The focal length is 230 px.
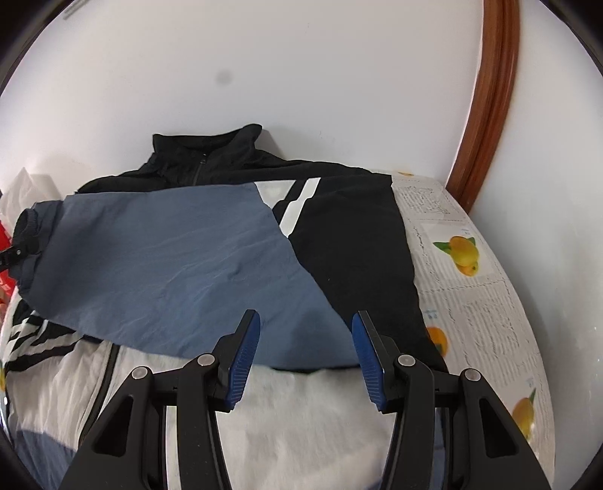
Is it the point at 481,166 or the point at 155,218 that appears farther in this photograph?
the point at 481,166

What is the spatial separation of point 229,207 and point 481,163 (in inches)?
18.24

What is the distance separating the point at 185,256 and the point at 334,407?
19.8cm

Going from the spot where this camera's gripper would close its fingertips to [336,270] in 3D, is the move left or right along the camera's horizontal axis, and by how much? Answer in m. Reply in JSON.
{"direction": "right", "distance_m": 0.026}

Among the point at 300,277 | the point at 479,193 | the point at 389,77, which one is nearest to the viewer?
the point at 300,277

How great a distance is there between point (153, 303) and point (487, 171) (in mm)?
563

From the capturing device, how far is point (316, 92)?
33.5 centimetres

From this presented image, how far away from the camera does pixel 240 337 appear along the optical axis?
87 mm

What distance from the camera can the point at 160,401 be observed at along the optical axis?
56mm

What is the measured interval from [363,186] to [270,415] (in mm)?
305

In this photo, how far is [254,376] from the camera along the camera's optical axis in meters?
0.15

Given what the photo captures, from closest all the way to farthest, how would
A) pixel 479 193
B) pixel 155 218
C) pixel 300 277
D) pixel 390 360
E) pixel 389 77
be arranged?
1. pixel 390 360
2. pixel 300 277
3. pixel 155 218
4. pixel 389 77
5. pixel 479 193

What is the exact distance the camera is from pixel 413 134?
15.30 inches

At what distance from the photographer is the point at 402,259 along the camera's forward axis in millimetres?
221

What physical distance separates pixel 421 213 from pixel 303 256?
21.8cm

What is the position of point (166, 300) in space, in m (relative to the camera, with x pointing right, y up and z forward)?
(-0.126, -0.040, 0.182)

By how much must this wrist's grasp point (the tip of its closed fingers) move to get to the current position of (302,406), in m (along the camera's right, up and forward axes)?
(-0.003, -0.069, 0.011)

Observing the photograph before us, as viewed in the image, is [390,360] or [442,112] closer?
[390,360]

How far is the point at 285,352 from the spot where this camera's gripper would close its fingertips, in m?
0.05

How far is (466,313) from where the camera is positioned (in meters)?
0.21

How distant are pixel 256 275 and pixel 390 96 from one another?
0.39m

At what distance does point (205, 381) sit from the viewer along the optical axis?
0.202 ft

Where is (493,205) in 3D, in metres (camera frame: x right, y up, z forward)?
(0.364, 0.100, 0.338)

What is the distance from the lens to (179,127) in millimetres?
348

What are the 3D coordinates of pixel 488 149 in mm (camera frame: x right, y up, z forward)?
(351, 205, 310)

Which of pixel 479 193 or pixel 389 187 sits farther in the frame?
pixel 479 193

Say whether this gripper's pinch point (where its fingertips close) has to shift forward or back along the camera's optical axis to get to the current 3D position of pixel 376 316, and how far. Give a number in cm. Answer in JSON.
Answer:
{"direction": "forward", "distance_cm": 4.7}
